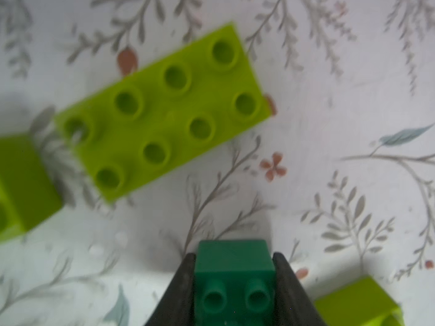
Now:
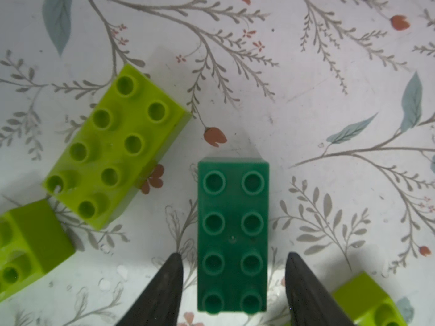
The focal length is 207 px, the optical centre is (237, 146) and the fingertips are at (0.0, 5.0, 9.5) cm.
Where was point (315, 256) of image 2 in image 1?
[333, 254]
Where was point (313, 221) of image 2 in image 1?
[342, 220]
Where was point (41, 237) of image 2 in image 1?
[22, 185]
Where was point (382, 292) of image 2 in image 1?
[390, 301]
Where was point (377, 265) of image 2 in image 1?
[385, 271]
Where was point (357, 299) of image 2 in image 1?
[366, 303]
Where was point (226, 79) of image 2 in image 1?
[295, 38]
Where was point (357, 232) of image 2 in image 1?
[378, 238]
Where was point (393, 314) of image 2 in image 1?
[400, 324]
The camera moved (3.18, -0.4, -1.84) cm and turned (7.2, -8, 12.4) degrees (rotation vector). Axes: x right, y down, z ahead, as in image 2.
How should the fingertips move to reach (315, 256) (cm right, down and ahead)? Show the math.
Match in image 1: (333, 254)
Lens distortion: small
With the camera's turn undone = (333, 254) rotated by (-7.2, 8, -12.4) degrees = (409, 270)
Shift in x = 409 − 315 = 94 px
Pixels from centre = 409 − 237 = 172 px
Depth = (focal length × move right − pixels from centre × move ahead) ÷ shift = (207 × 3.18 − 172 × (-1.84)) ÷ 94 = (658.26 − (-316.48)) ÷ 94 = 974.74 ÷ 94 = 10.4 cm
Right of the camera ≈ 3.9 cm
Down from the camera ≈ 5.2 cm
Offset = (right, down, depth) − fingertips = (3.9, 5.2, 10.4) − (0.0, 5.0, 9.5) = (3.9, 0.2, 0.9) cm
Between the fingers? maybe
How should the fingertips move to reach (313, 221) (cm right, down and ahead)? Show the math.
Match in image 1: (342, 220)
Lens distortion: small
With the camera's turn undone = (342, 220) rotated by (-7.2, 8, -12.4) degrees = (407, 228)
Shift in x = 407 − 313 = 94 px
Pixels from centre = 407 − 237 = 170 px
Depth = (focal length × move right − pixels from centre × move ahead) ÷ shift = (207 × 3.18 − 170 × (-1.84)) ÷ 94 = (658.26 − (-312.8)) ÷ 94 = 971.06 ÷ 94 = 10.3 cm
Right of the camera ≈ 3.8 cm
Down from the camera ≈ 3.5 cm
Offset = (right, down, depth) − fingertips = (3.8, 3.5, 10.3) − (0.0, 5.0, 9.5) = (3.8, -1.5, 0.8) cm
Between the fingers? maybe
